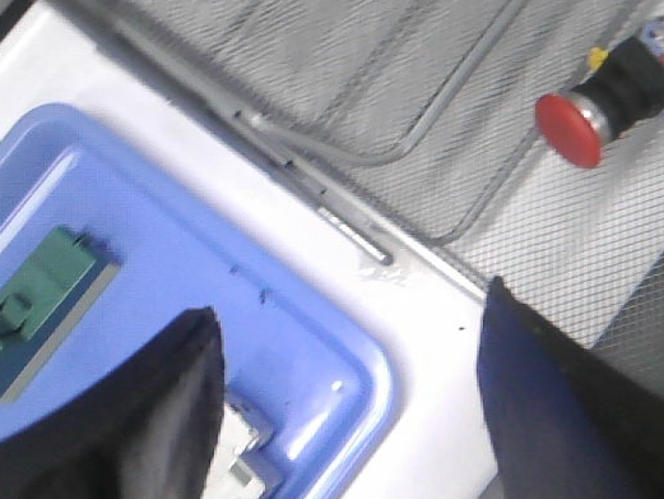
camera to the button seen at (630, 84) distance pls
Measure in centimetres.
26.3 cm
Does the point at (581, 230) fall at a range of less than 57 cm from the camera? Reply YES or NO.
YES
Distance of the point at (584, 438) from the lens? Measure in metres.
0.080 m
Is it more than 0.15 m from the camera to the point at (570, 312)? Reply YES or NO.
YES
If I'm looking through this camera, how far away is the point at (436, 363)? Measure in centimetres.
38.6 cm
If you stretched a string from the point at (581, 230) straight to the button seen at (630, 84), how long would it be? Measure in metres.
0.131 m
